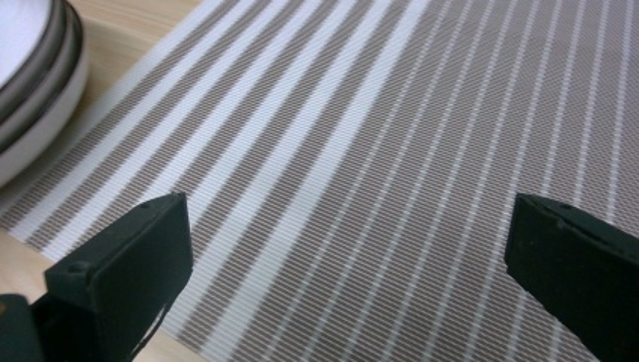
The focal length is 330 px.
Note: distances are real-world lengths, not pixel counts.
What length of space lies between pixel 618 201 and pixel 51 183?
0.266m

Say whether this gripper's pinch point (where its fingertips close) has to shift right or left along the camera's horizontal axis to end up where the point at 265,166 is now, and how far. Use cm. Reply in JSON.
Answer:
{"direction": "left", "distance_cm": 3.5}

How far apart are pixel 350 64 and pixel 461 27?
0.076m

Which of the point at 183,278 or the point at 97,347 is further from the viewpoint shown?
the point at 183,278

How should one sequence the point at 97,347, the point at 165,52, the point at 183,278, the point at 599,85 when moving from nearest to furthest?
the point at 97,347 < the point at 183,278 < the point at 599,85 < the point at 165,52

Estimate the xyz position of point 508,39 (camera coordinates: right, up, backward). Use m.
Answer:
(0.114, 0.084, -0.195)

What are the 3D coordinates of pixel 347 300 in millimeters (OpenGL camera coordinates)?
(11, -47, -127)

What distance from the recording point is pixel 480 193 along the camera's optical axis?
0.146 metres

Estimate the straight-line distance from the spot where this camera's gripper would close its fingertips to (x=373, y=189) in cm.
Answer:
4.2

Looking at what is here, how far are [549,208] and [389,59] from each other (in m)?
0.142

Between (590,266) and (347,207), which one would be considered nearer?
(590,266)

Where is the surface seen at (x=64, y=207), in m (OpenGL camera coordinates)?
(-0.123, -0.013, -0.157)

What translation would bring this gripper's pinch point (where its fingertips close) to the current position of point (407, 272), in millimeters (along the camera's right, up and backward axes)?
(27, -30, -19)

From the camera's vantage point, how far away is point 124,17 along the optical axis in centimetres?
23.4

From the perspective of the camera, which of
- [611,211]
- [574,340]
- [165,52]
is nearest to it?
[574,340]

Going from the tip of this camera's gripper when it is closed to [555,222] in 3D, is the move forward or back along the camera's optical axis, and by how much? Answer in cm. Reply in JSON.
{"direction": "back", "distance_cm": 4.1}

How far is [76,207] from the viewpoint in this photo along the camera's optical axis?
15.7 cm

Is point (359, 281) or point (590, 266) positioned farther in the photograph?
point (359, 281)

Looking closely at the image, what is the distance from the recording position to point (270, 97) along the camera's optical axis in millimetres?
184

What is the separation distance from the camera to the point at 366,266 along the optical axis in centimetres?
13.4

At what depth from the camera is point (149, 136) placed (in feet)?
0.577

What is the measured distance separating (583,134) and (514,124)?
32mm

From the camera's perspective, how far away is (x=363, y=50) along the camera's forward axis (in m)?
0.198

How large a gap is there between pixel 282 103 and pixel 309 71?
0.028 m

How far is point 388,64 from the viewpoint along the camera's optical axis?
191 mm

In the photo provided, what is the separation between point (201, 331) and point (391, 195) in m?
0.096

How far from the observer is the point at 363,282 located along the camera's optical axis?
0.428 ft
